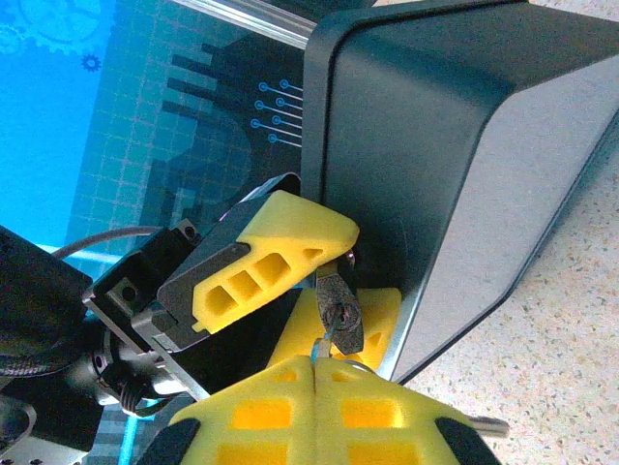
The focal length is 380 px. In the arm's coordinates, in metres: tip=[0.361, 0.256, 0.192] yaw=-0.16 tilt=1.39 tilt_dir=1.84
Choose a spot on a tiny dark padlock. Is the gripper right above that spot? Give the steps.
Tiny dark padlock: pixel (338, 312)
Where the gripper would land: right of the picture
Error right in the picture ≈ -0.014 m
Error up in the picture ≈ 0.027 m
Picture right, in the arm's axes = (cos(yaw), sin(yaw)) = (cos(-0.16), sin(-0.16)) = (0.987, -0.159)
Picture up, in the arm's axes = (-sin(yaw), cos(yaw)) = (0.159, 0.987)
Move = error right × picture right + error up × picture up = -0.014 × (0.987, -0.159) + 0.027 × (0.159, 0.987) = (-0.010, 0.029) m
Target = tip + move = (0.361, 0.256) + (-0.010, 0.029) = (0.351, 0.285) m
Distance to move = √((-0.010)² + 0.029²) = 0.031 m
Lined up (within 0.02 m)? 0.031 ≥ 0.02, so no
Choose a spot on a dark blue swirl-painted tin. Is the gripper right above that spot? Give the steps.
Dark blue swirl-painted tin: pixel (436, 126)
Where the gripper would land: right of the picture
Error right in the picture ≈ 0.040 m (measured in the arm's xy plane; from this camera angle, the point appears left of the landing spot)
Error up in the picture ≈ 0.060 m
Picture right, in the arm's axes = (cos(yaw), sin(yaw)) = (cos(-0.16), sin(-0.16)) = (0.987, -0.159)
Picture up, in the arm's axes = (-sin(yaw), cos(yaw)) = (0.159, 0.987)
Move = error right × picture right + error up × picture up = 0.040 × (0.987, -0.159) + 0.060 × (0.159, 0.987) = (0.049, 0.053) m
Target = tip + move = (0.361, 0.256) + (0.049, 0.053) = (0.410, 0.309) m
Distance to move = √(0.049² + 0.053²) = 0.072 m
Lined up (within 0.02 m)? 0.072 ≥ 0.02, so no
